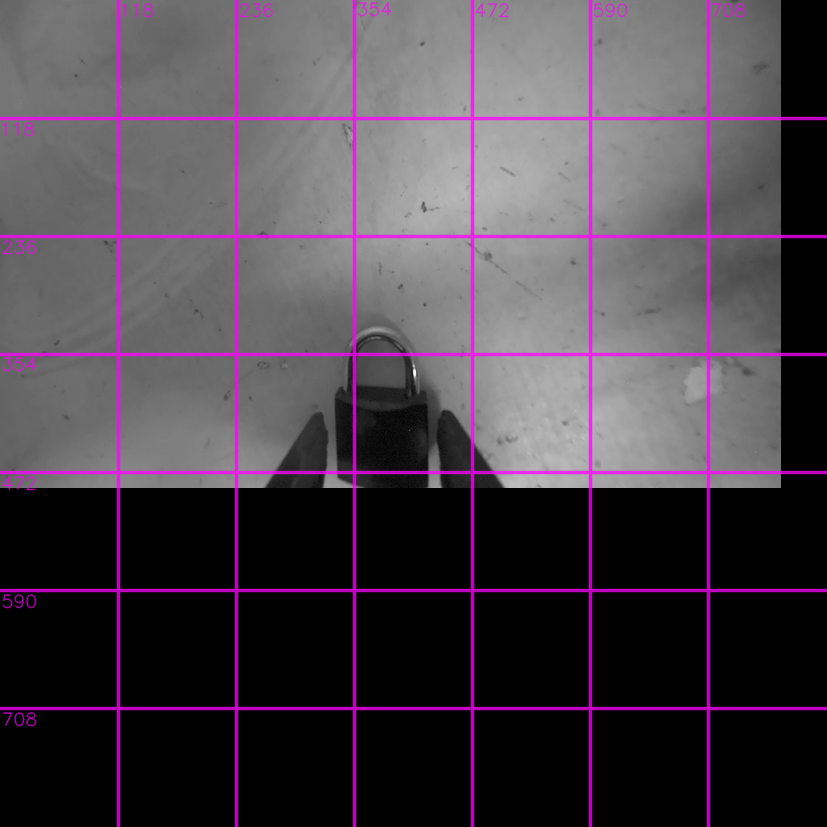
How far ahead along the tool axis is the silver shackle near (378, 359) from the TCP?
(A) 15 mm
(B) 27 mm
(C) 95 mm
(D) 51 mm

(A)

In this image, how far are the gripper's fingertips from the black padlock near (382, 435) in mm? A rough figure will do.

5 mm

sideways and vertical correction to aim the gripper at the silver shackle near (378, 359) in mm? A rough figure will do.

Right 1 mm, up 14 mm

